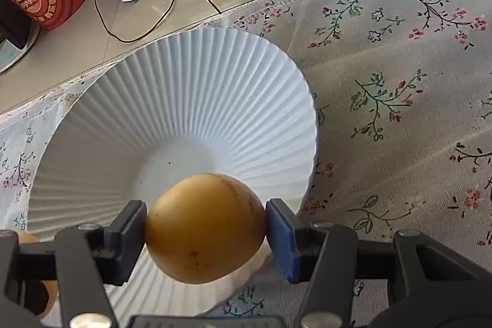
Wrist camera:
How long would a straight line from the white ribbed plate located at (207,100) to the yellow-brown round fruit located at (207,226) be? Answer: 155 mm or so.
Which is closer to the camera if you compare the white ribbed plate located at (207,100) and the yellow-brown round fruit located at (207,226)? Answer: The yellow-brown round fruit is the nearer one.
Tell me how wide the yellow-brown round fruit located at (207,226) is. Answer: My estimate is 42 mm.
